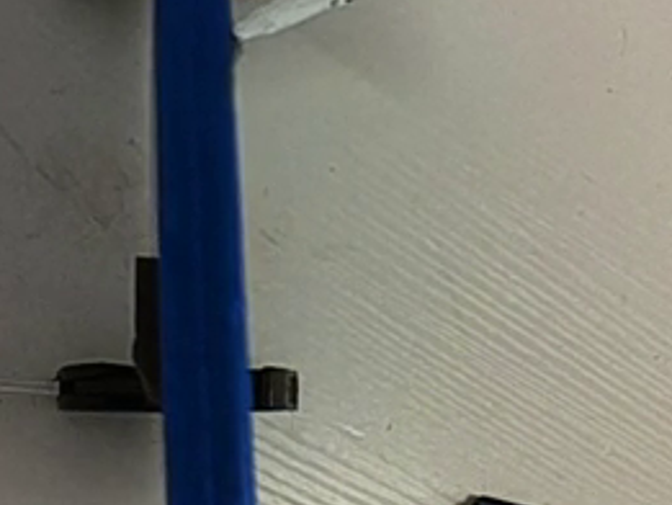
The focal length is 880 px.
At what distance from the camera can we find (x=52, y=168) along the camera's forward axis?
0.28 meters

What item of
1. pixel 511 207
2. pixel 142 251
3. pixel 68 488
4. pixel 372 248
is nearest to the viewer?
pixel 68 488

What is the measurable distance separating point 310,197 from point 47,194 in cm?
9.1

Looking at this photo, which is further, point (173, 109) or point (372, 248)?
point (372, 248)

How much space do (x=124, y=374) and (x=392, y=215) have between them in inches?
4.48

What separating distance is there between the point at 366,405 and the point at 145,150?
0.11 metres

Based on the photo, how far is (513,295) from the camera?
32.7 cm

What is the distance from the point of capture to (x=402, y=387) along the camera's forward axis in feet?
0.99

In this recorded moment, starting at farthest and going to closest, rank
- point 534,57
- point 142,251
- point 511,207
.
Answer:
point 534,57, point 511,207, point 142,251

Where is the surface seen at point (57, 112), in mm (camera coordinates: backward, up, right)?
(-281, 46, -93)

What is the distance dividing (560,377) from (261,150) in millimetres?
141

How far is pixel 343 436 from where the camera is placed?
28.9 centimetres

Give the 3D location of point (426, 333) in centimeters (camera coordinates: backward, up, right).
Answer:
(-31.0, -2.9, 3.2)

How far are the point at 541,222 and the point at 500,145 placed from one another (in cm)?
3.5

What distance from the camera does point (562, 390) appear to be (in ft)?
1.07

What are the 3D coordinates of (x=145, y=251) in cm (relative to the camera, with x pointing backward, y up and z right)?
(-28.1, 0.0, -6.2)

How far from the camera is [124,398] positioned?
0.837 ft

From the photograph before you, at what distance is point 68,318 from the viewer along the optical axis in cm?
26.6

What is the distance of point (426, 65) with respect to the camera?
1.117ft

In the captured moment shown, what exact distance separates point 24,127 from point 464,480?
193 mm

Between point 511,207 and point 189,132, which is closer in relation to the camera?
point 189,132

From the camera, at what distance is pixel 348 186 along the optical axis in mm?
314
